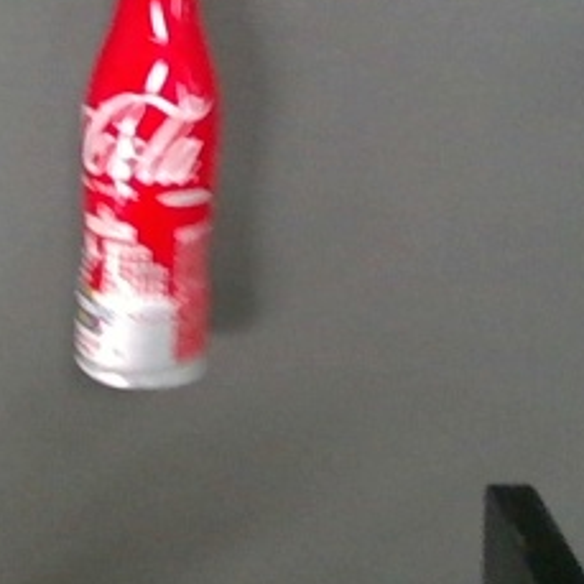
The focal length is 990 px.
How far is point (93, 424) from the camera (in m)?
0.43
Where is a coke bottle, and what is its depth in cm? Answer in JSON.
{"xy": [151, 90], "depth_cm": 34.8}
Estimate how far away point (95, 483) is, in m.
0.44
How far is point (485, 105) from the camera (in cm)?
40.2
